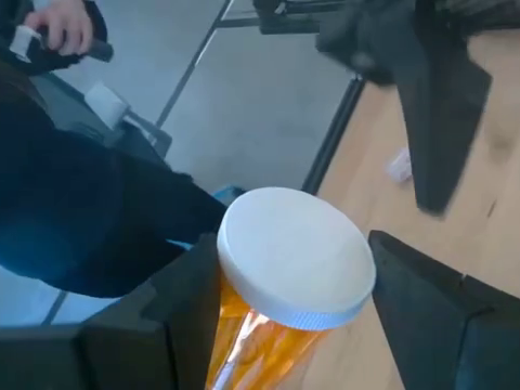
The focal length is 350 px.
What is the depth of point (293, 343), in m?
0.10
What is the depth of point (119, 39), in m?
3.03
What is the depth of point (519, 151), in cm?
44.9
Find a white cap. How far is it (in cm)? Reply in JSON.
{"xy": [294, 249], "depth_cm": 9.3}
